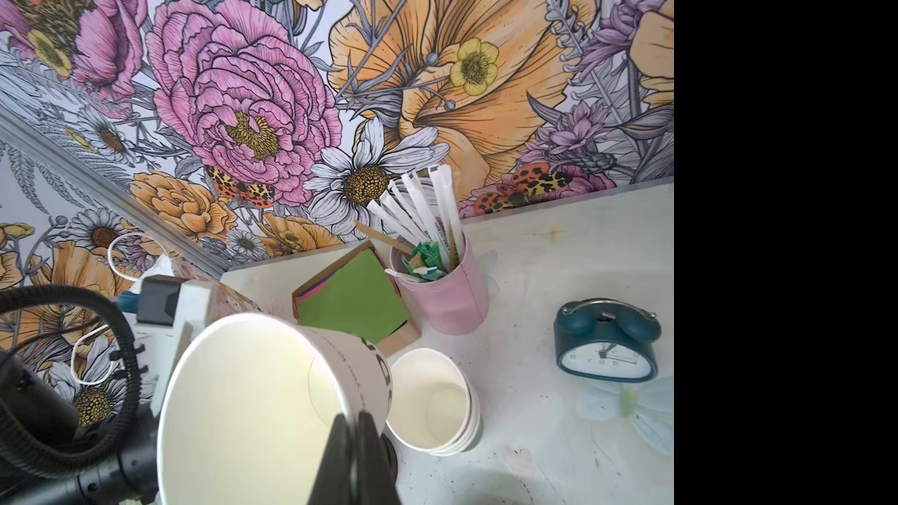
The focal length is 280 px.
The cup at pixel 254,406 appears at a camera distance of fifteen centimetres.
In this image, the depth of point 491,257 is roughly forty-seven centimetres.
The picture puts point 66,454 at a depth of eighteen centimetres.
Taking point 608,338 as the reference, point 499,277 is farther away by eighteen centimetres.
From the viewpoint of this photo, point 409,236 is thirty-nine centimetres away.
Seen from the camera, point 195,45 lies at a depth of forty-five centimetres.
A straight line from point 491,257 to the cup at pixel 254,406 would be forty-six centimetres long.
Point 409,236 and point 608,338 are twenty-four centimetres apart.
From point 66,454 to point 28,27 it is sixty-three centimetres.
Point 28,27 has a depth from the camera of fifty centimetres.
